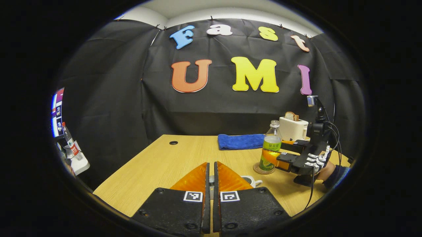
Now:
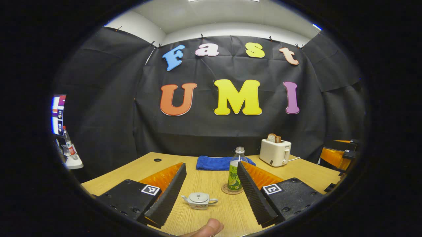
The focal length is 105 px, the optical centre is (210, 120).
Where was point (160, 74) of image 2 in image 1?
[169, 53]
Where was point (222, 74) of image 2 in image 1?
[238, 52]
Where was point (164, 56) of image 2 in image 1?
[171, 36]
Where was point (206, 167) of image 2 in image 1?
[230, 146]
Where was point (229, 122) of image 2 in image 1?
[248, 99]
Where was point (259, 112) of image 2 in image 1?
[277, 90]
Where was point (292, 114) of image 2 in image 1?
[305, 95]
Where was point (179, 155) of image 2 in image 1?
[195, 135]
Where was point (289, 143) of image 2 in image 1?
[306, 122]
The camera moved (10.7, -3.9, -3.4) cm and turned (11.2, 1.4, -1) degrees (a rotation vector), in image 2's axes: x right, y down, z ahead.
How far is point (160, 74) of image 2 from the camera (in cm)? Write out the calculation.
Same point in image 1: (169, 53)
Lens distortion: too large to triangulate
Depth ≈ 82.4 cm
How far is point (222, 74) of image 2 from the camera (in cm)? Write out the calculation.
Same point in image 1: (238, 52)
Lens distortion: too large to triangulate
Depth ≈ 75.2 cm
